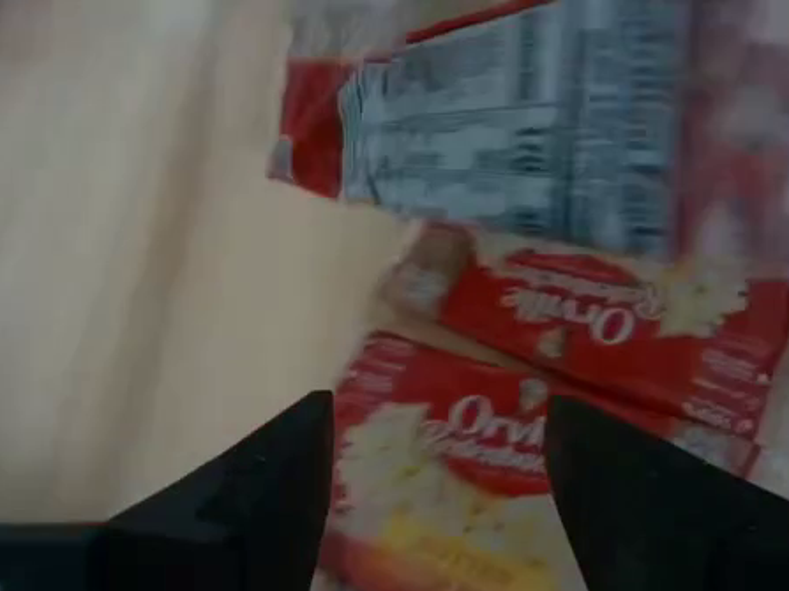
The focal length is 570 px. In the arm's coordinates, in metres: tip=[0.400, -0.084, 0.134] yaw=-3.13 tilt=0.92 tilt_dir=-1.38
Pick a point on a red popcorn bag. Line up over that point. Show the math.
Red popcorn bag: at (445, 546)
Where the gripper would land: (494, 527)
Gap right in the image ≈ -0.017 m
Gap up in the image ≈ -0.005 m
Image right, in the arm's axes = (cos(yaw), sin(yaw)) = (cos(-3.13), sin(-3.13)) = (-1.000, -0.012)
Image up, in the arm's axes = (-sin(yaw), cos(yaw)) = (0.012, -1.000)
Move = gap right * image right + gap up * image up = -0.017 * (-1.000, -0.012) + (-0.005) * (0.012, -1.000) = (0.017, 0.005) m
Goal = tip + move = (0.400, -0.084) + (0.017, 0.005) = (0.417, -0.079) m
Length of the move = sqrt(0.017^2 + 0.005^2) = 0.018 m
Lined up before moving (within 0.02 m)? 0.018 < 0.02, so yes
